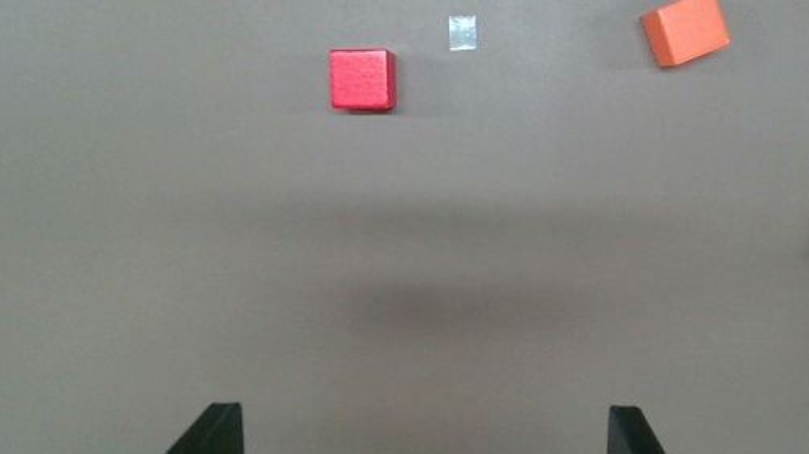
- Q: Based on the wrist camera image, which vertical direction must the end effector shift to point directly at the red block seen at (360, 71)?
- up
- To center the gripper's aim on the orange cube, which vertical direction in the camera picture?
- up
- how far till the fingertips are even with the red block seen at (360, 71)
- 37.0 cm
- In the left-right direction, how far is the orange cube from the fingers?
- 19.3 cm right
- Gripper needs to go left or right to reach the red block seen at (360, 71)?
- left
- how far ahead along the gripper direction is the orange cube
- 36.4 cm
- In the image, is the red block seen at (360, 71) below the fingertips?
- no
